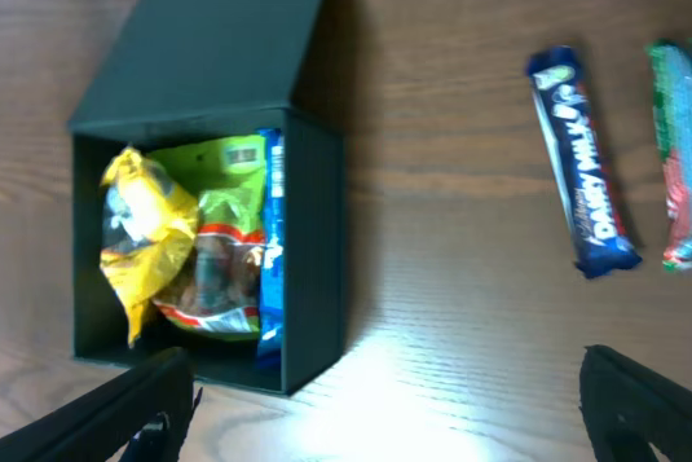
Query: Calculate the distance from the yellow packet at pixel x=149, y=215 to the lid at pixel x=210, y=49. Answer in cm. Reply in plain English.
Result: Looks like 12.8 centimeters.
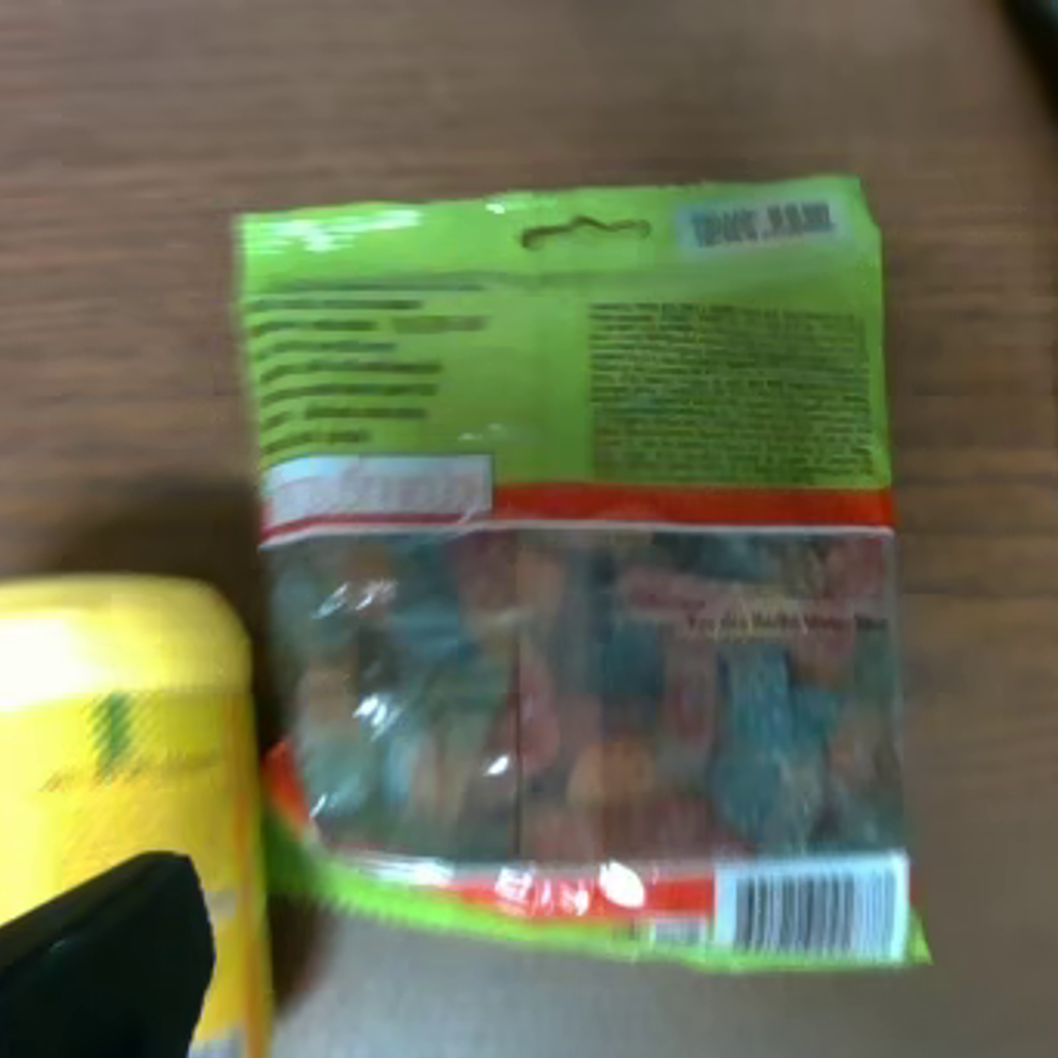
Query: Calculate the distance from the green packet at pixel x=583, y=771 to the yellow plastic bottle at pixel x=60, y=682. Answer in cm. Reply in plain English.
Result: Looks like 8.8 centimeters.
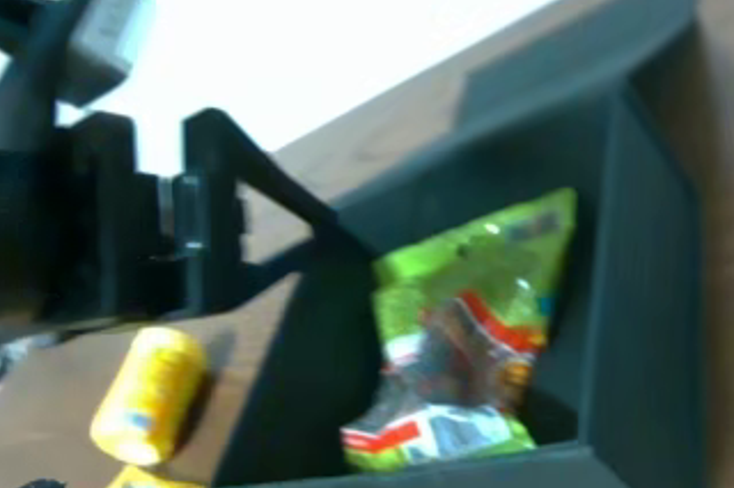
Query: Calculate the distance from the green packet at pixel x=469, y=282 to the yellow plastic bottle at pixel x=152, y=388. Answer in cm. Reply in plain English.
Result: Looks like 28.6 centimeters.
